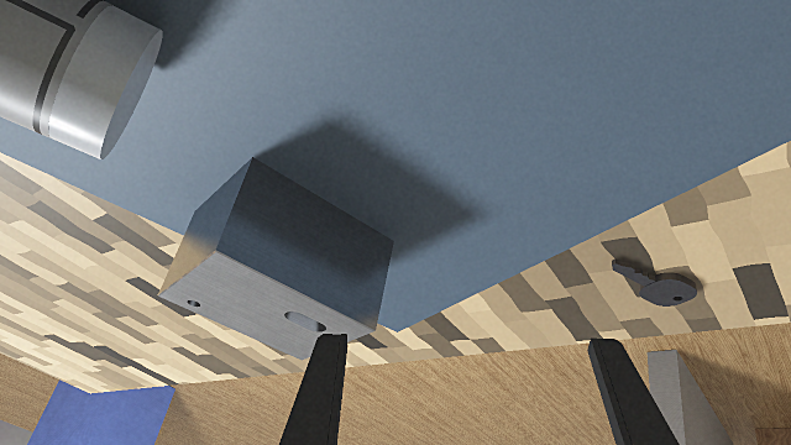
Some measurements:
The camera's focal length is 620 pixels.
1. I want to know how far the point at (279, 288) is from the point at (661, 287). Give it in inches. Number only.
6.4
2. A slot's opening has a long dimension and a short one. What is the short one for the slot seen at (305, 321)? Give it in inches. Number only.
0.4
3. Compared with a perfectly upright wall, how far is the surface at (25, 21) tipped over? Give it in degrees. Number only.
23
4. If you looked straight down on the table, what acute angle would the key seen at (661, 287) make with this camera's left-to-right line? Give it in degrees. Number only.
30
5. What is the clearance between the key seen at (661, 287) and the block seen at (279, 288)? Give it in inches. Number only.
3.7
